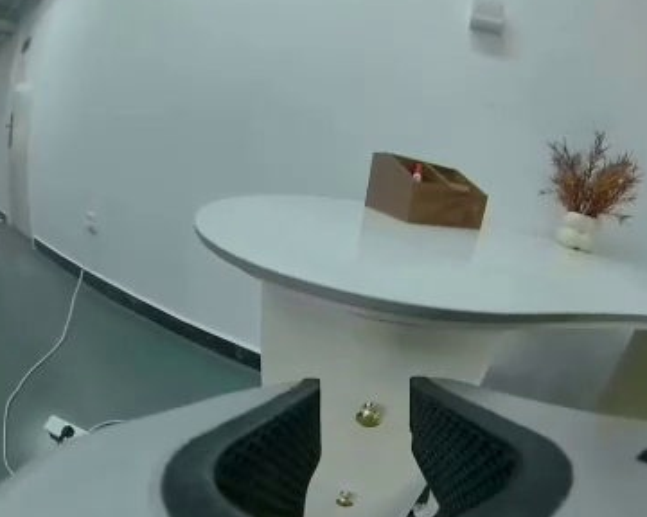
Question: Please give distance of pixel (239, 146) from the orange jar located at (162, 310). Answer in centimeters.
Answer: Not in this picture

